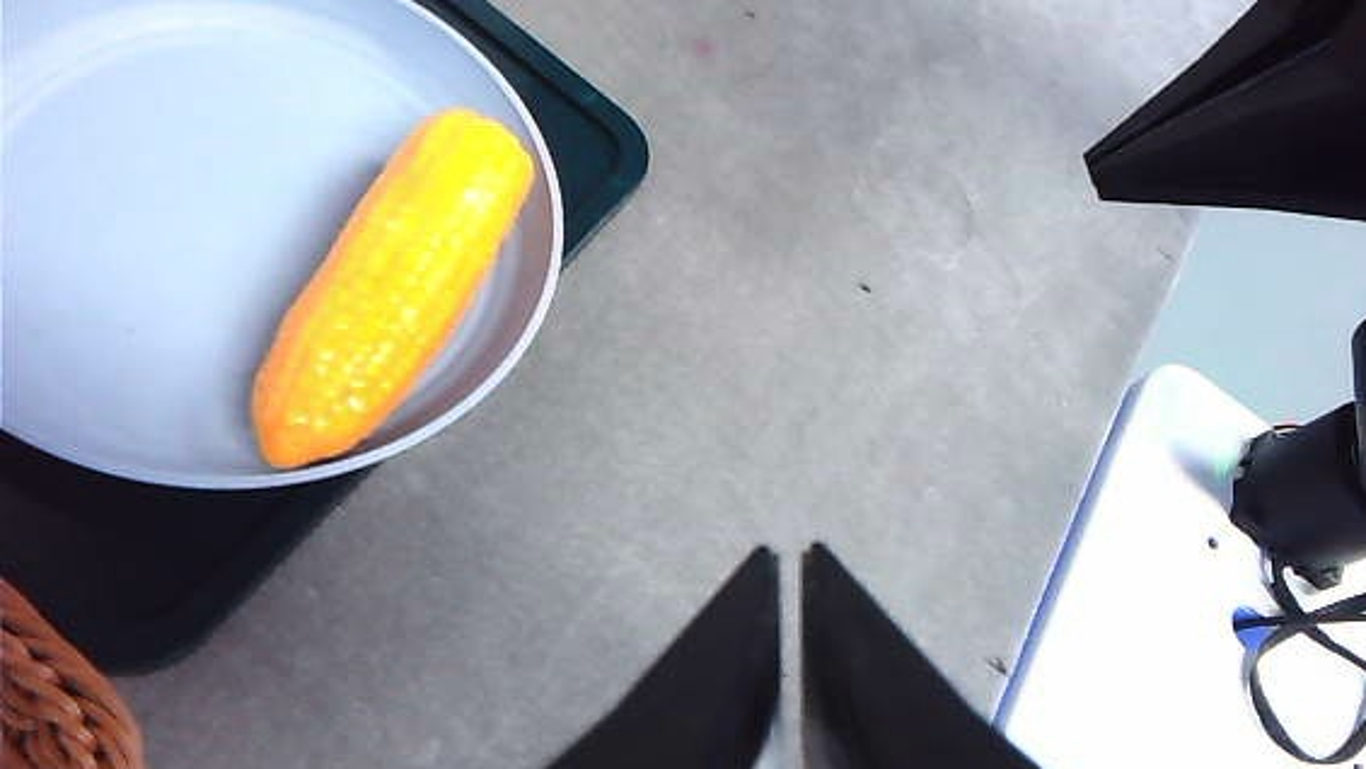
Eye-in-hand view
How long is the corn in actual size? Reply in plain English.
Answer:
It's about 0.134 m long.
Does the corn fit in 0.031 m of space side to side?
Answer:
no
Ranking the plate and the basket at (73, 758) by distance from the camera, which comes out farther? Reply in plain English.
Answer:
My answer is the plate.
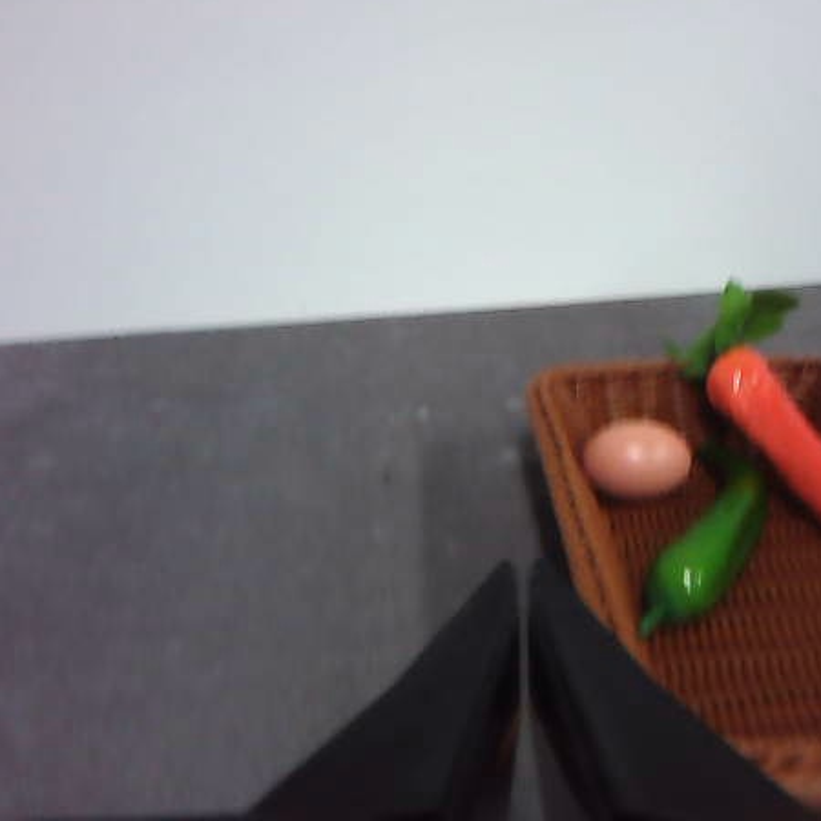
Does the egg fit in 0.03 m of space side to side?
Answer:
no
Ranking the green pepper and the egg by distance from the camera, which comes out farther? Reply in plain English.
Answer:
My answer is the egg.
